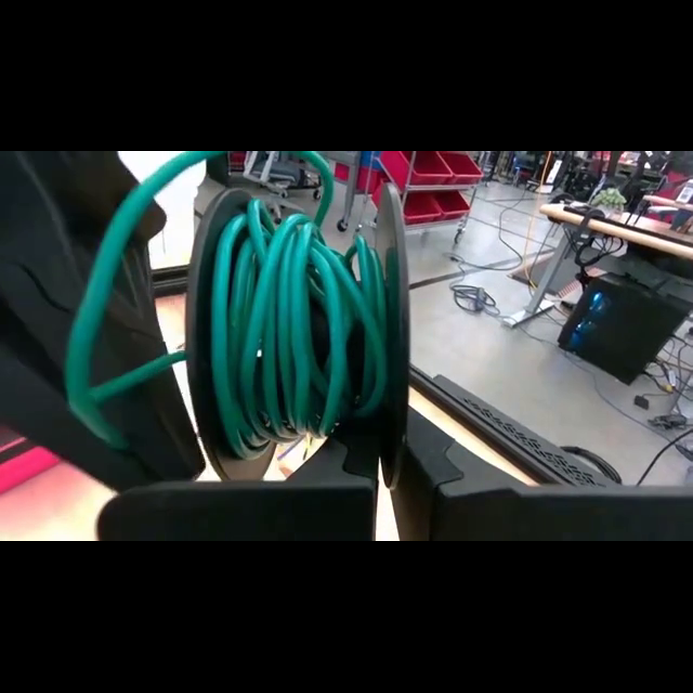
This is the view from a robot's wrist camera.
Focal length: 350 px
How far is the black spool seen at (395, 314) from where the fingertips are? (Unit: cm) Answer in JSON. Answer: {"estimate_cm": 3.9}
